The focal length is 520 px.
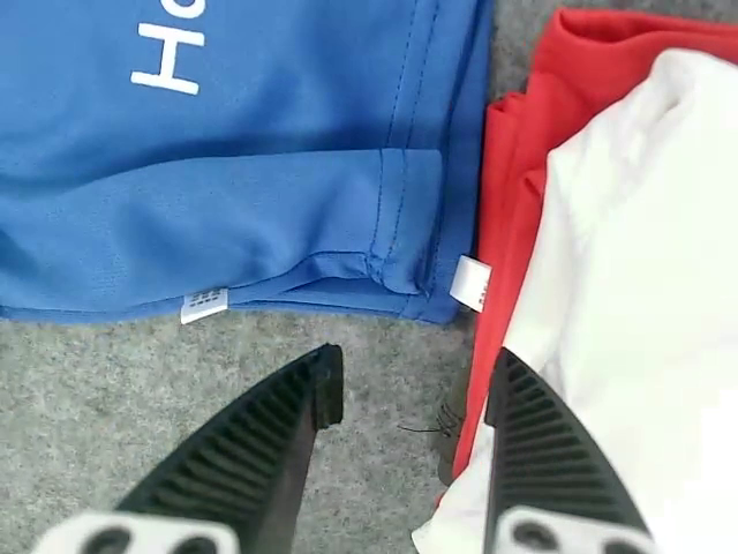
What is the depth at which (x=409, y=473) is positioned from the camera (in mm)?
217

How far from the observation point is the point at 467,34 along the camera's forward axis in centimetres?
15.8

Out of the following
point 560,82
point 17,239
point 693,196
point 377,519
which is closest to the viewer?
point 693,196

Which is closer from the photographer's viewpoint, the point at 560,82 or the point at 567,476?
the point at 567,476

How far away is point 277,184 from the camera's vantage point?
159 mm

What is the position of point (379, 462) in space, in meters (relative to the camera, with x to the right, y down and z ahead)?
(0.000, 0.076, 0.215)

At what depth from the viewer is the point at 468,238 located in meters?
0.174

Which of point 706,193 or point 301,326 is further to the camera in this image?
point 301,326

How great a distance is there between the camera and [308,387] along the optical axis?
114 millimetres

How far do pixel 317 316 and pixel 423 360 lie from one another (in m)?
0.044

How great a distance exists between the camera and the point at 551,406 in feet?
0.346

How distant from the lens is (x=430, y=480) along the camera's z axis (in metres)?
0.219

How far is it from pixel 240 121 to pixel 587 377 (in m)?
0.126

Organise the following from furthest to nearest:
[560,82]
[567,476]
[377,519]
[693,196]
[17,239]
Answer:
[377,519], [17,239], [560,82], [693,196], [567,476]

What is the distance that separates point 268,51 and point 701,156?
0.120 m

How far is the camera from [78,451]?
0.211m

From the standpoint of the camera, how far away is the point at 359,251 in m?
0.169

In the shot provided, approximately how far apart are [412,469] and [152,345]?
11.4 cm

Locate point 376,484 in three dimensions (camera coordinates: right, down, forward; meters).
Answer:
(-0.001, 0.087, 0.219)

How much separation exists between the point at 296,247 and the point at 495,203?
0.212 ft

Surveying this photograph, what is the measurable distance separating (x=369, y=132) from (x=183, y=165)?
0.058 m

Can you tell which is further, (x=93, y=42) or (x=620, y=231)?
(x=93, y=42)

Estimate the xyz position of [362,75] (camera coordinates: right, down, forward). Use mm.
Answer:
(-5, -63, 163)
